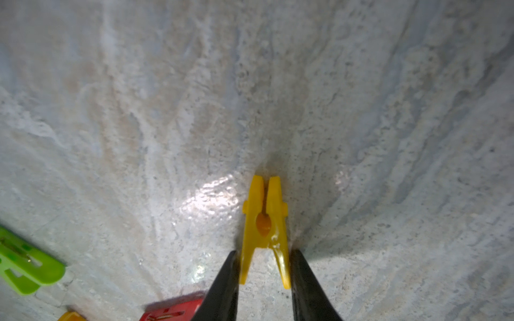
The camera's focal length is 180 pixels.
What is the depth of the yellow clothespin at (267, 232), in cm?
7.7
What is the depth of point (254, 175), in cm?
7.7
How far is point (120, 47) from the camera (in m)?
0.062
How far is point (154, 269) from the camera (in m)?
0.110
